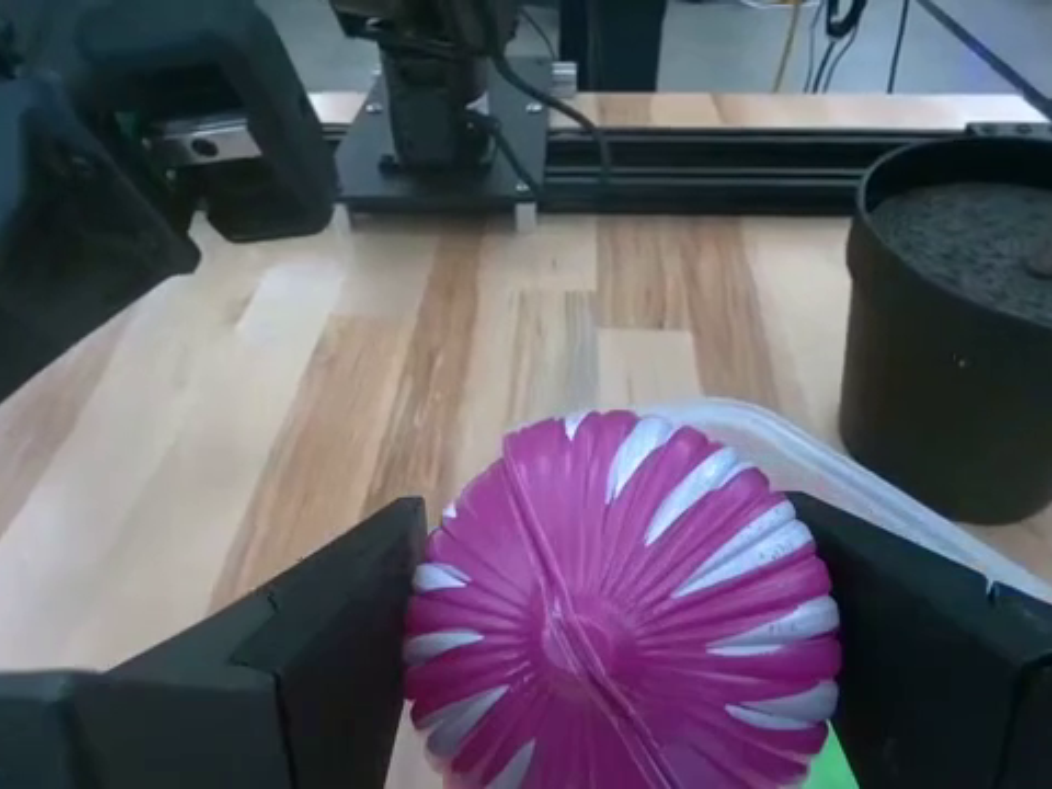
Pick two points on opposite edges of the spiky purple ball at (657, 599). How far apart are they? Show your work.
Actual size ≈ 4.8 cm
Endpoints: (410, 599), (831, 599)
Size in pixels = 831 − 410 = 421 px
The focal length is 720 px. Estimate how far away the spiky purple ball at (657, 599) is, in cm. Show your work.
Distance = focal length × actual size ÷ size in pixels = 720 × 4.8 ÷ 421 = 8.2 cm
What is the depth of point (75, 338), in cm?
17.1
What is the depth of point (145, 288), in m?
0.187
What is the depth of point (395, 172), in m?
0.401
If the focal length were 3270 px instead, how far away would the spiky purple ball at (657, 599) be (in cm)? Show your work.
Distance = focal length × actual size ÷ size in pixels = 3270 × 4.8 ÷ 421 = 37.3 cm
